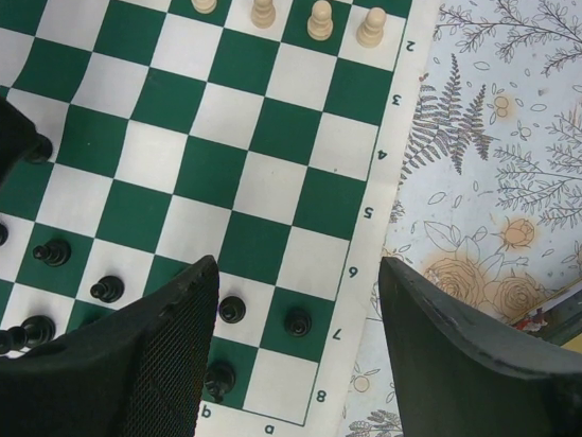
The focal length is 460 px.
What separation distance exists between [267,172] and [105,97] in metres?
0.110

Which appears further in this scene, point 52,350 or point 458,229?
point 458,229

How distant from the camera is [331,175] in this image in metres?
0.279

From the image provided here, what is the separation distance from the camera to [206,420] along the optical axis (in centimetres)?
26.6

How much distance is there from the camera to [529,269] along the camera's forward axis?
0.278 metres

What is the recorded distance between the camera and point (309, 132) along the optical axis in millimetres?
282

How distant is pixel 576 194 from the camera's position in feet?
0.927

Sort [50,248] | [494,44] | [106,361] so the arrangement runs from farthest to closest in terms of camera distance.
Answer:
1. [494,44]
2. [50,248]
3. [106,361]

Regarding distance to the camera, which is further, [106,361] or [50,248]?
[50,248]

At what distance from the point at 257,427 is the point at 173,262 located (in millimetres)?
108

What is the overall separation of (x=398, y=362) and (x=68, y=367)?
8.6 cm

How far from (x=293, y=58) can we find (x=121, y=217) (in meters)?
0.143

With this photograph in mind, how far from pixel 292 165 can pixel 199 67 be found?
0.085m

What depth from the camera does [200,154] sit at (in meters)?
0.279

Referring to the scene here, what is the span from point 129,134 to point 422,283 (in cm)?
22.0

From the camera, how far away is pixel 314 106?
284 mm

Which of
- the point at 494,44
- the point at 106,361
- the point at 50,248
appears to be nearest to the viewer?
the point at 106,361

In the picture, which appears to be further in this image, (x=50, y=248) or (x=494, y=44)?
(x=494, y=44)

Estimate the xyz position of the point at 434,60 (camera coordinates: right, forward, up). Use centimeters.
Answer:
(9.2, 28.9, 10.1)

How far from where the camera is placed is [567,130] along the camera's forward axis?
11.27 inches

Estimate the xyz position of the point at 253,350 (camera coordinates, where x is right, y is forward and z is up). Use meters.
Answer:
(-0.022, 0.270, -0.077)

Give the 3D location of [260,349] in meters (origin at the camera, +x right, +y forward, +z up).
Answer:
(-0.018, 0.270, -0.077)

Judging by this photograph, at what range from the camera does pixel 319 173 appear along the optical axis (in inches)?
10.99
